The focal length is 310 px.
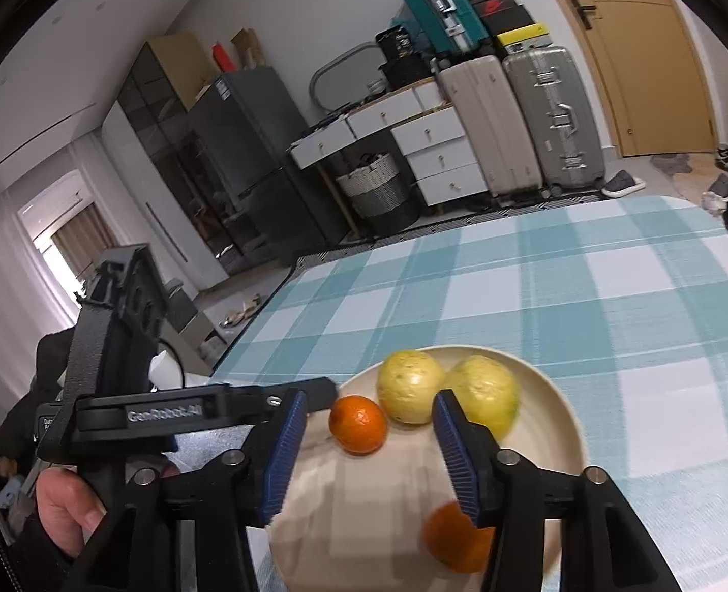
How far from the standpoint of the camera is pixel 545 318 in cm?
22.3

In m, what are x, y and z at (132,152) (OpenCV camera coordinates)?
(-2.182, -1.414, 2.129)

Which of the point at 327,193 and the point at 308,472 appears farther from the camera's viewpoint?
the point at 327,193

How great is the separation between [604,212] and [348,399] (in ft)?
1.183

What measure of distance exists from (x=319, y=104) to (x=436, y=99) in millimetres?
907

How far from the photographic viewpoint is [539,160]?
1.230m

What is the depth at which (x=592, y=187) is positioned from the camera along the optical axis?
3.710 ft

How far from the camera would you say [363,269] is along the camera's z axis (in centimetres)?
46.5

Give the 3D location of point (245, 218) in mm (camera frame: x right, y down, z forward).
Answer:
(-931, -624, 2299)

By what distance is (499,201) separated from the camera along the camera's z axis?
1446 millimetres

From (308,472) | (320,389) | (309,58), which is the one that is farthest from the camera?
(309,58)

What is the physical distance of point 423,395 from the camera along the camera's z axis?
0.587ft

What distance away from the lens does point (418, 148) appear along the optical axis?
4.732 feet

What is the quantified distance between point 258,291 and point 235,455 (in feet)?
7.518

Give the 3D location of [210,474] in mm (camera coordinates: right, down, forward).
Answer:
(-41, 45, 64)

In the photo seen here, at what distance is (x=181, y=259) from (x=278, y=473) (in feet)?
11.227

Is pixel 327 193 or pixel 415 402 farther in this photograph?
pixel 327 193

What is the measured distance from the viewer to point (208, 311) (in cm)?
257.3

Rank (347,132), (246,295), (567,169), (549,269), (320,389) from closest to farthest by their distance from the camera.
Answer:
1. (320,389)
2. (549,269)
3. (567,169)
4. (347,132)
5. (246,295)

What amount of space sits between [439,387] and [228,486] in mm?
145

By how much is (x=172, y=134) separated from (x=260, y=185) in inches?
41.64

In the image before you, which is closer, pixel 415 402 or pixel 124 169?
pixel 415 402

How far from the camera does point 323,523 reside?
0.165 m
